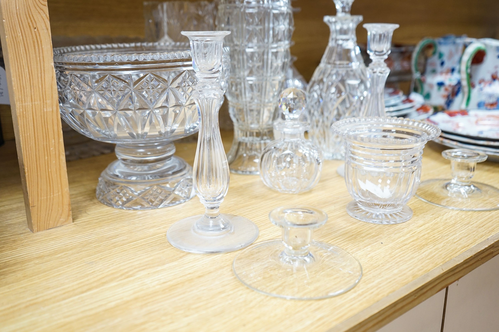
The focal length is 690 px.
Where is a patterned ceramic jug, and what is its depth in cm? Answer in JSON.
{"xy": [437, 69], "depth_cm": 124.2}
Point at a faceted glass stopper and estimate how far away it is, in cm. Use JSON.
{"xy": [292, 103], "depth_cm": 80.4}
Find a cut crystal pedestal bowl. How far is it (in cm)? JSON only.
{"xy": [133, 116], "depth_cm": 74.2}
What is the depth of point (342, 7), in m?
0.906
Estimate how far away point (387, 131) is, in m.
0.810
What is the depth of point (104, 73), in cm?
72.4
